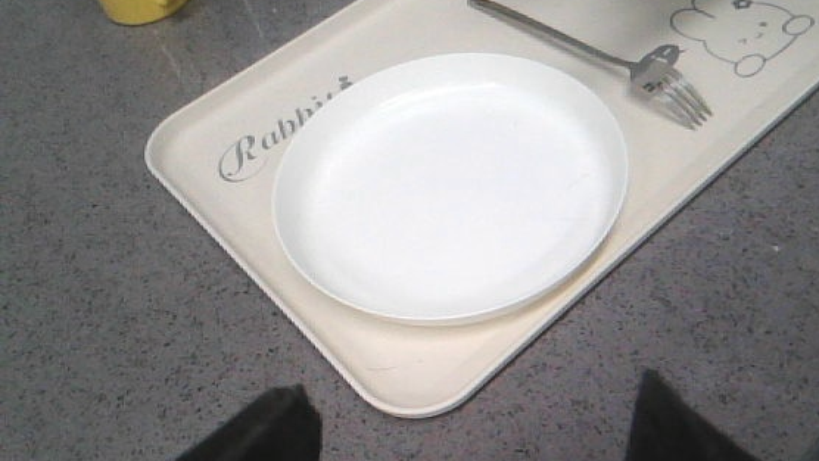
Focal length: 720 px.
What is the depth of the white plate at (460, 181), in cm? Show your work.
Physical size ≈ 18.0 cm
Edge pixels: (275, 216), (626, 162)
Size in pixels = √((626 - 275)² + (216 - 162)²) = 355 px
Depth = focal length × physical size / size in pixels = 720 × 18.0 / 355 = 36.5 cm
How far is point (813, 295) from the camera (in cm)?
32.8
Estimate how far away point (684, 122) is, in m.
0.397
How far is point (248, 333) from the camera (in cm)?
35.4
